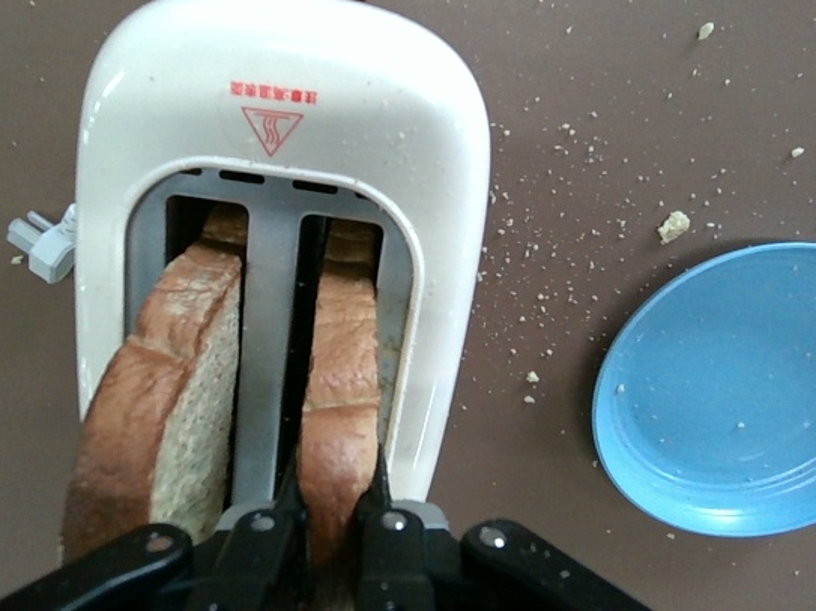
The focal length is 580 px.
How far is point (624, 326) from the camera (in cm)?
33.0
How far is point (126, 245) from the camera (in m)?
0.179
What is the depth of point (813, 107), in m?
0.310
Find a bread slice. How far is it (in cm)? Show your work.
Location: (343, 397)
Endpoints: (305, 393), (378, 399)
Size in the image = sqrt((378 - 305)**2 + (399 - 393)**2) = 73 px
Real size ~ 1.8 cm
Depth = focal length * real size / size in the image = 580 * 1.8 / 73 = 14.3 cm
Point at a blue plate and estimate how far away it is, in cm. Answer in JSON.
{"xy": [723, 407], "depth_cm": 36.3}
